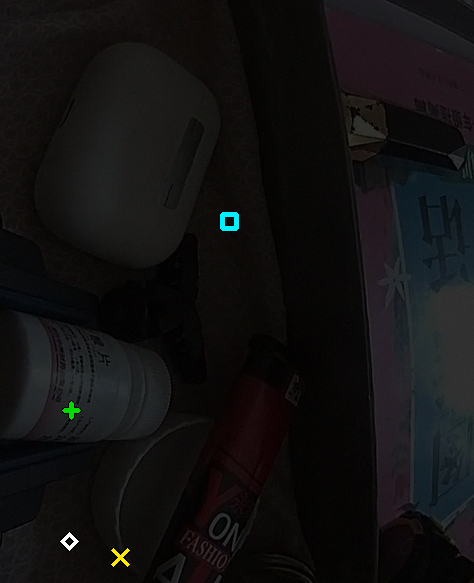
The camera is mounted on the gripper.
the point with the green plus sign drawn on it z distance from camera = 9.5 cm
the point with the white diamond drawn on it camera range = 11.8 cm
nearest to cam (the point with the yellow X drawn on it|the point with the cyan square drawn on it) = the point with the yellow X drawn on it
